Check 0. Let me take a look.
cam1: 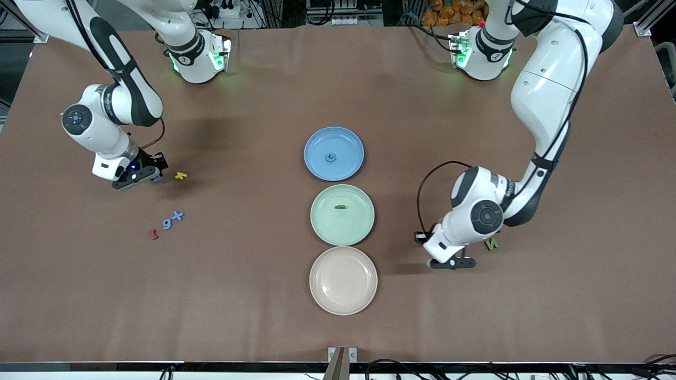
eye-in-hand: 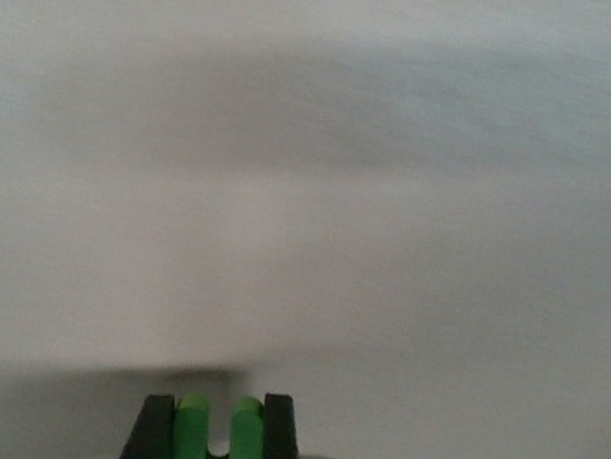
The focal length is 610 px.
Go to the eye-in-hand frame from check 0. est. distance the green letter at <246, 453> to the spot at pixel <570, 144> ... 12 cm.
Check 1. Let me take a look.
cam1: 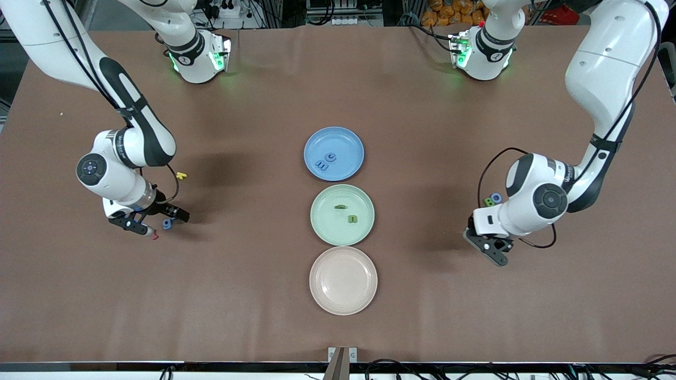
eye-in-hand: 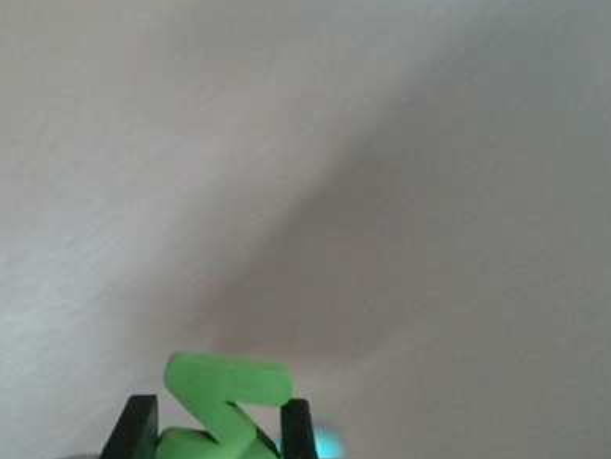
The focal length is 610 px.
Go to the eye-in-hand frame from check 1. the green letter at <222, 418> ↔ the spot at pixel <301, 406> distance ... 2 cm.
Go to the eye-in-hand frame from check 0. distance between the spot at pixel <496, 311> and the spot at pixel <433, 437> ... 4 cm.
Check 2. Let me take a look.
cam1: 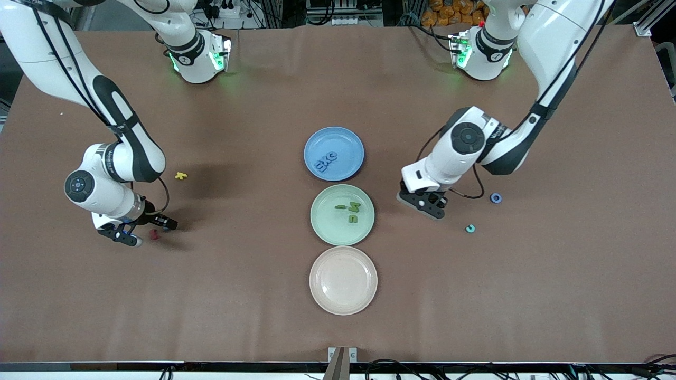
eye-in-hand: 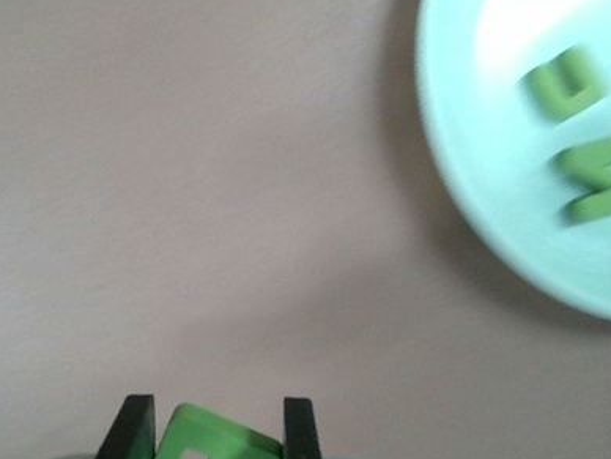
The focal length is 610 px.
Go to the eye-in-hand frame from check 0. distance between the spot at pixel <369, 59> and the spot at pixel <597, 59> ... 6 cm.
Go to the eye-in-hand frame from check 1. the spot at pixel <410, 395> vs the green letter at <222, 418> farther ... The spot at pixel <410, 395>.
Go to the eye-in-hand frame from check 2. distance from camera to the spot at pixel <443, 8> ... 23 cm.
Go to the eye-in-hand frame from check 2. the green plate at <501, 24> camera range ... 25 cm.
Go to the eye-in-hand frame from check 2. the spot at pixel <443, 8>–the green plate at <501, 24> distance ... 3 cm.
